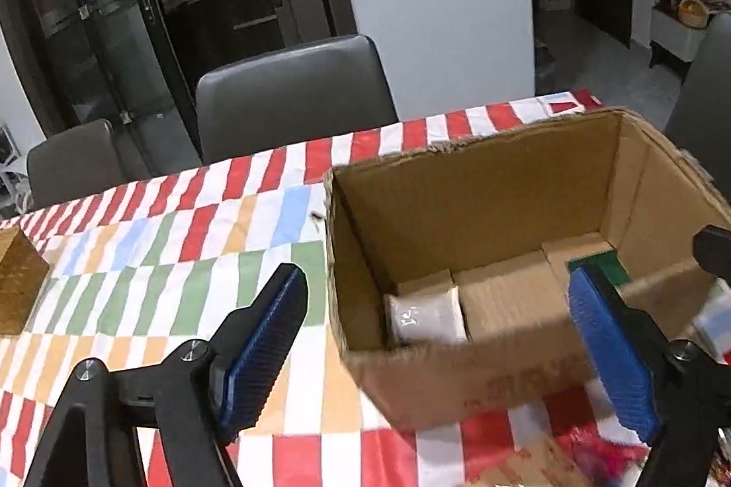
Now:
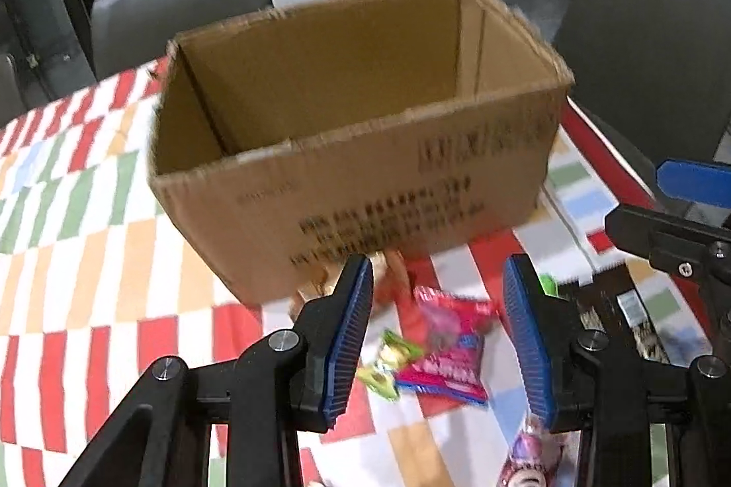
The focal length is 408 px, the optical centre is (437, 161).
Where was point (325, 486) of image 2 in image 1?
out of view
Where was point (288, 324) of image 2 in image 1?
[443, 451]
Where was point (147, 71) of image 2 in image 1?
[262, 160]
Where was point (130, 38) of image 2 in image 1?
[239, 119]
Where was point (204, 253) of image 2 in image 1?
[382, 404]
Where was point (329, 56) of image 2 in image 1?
[491, 189]
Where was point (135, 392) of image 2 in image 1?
on the gripper
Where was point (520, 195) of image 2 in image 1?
[676, 330]
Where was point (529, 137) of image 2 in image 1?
[701, 288]
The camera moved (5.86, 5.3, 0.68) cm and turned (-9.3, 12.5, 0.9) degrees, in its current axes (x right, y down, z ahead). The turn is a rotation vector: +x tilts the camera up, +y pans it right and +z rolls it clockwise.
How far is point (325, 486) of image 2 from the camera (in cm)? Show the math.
Match in image 1: out of view, so can't triangulate
Depth by eye ≈ 18.1 cm
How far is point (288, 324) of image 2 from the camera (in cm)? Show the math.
Match in image 1: (443, 451)
Lens distortion: too large to triangulate
Depth by eye ≈ 26.1 cm
